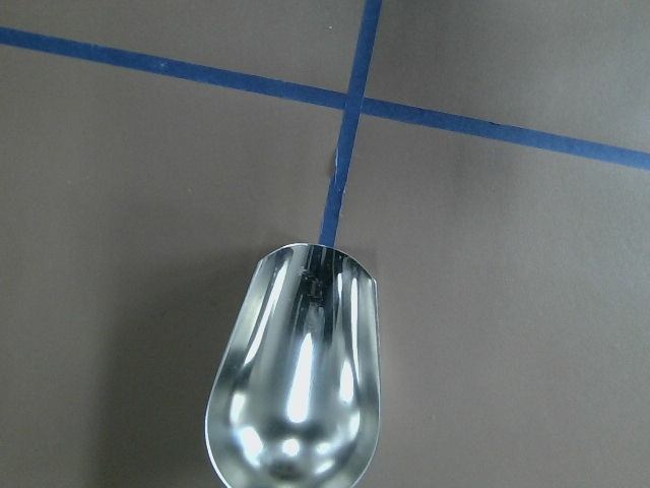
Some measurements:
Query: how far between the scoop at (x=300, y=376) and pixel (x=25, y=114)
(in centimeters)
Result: Around 23.1 cm
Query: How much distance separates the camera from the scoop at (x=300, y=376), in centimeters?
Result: Around 27.4 cm
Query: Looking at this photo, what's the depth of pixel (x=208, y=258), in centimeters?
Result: Around 29.6 cm
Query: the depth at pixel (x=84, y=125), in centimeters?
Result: Around 28.8 cm
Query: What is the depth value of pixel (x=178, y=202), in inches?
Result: Around 11.5 in
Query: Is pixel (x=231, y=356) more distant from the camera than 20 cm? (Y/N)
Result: Y
